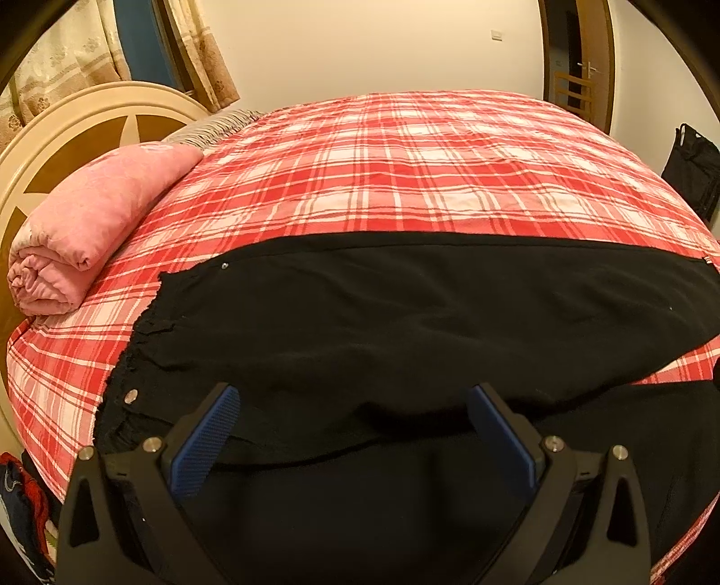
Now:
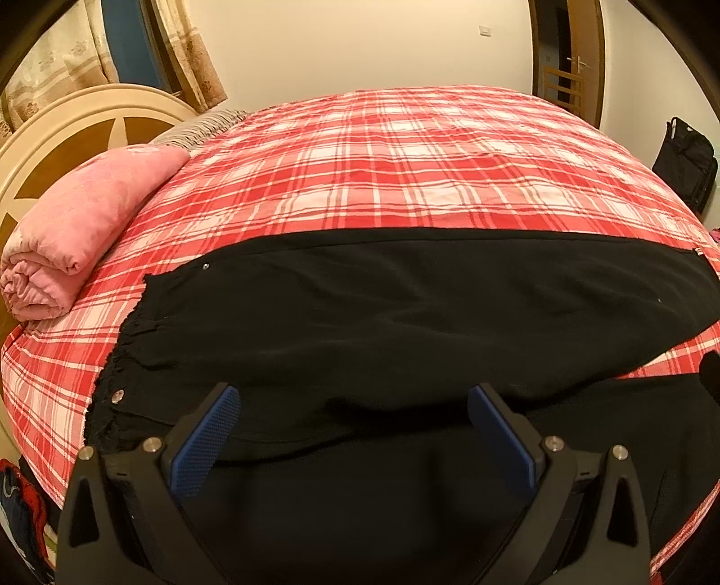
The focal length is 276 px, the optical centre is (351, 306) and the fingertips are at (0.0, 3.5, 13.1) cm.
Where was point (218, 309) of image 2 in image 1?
[242, 309]
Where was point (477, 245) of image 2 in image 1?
[497, 251]
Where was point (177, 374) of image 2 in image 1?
[195, 376]
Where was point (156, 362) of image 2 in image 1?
[173, 363]
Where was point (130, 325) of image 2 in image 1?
[144, 324]
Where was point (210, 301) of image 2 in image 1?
[233, 301]
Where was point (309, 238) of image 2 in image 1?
[331, 240]
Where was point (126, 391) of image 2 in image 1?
[140, 392]
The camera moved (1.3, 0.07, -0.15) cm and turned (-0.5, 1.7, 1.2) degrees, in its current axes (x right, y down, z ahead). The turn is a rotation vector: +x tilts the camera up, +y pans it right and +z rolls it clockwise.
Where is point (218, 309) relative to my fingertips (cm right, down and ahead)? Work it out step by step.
Match in image 1: (242, 309)
Lens distortion: too large to triangulate
Depth by eye ≈ 20.2 cm
Right of the camera ≈ -10.6 cm
Down from the camera ≈ 0.2 cm
Offset = (right, down, depth) − fingertips = (-10.6, 0.2, 20.2) − (0.0, 3.5, 13.1) = (-10.6, -3.3, 7.1) cm
Between the fingers? no
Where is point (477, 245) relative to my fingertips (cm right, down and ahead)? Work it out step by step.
Match in image 1: (497, 251)
Lens distortion: too large to triangulate
Depth by eye ≈ 24.4 cm
Right of the camera ≈ 12.2 cm
Down from the camera ≈ -6.0 cm
Offset = (right, down, depth) − fingertips = (12.2, -6.0, 24.4) − (0.0, 3.5, 13.1) = (12.2, -9.5, 11.3) cm
Between the fingers? no
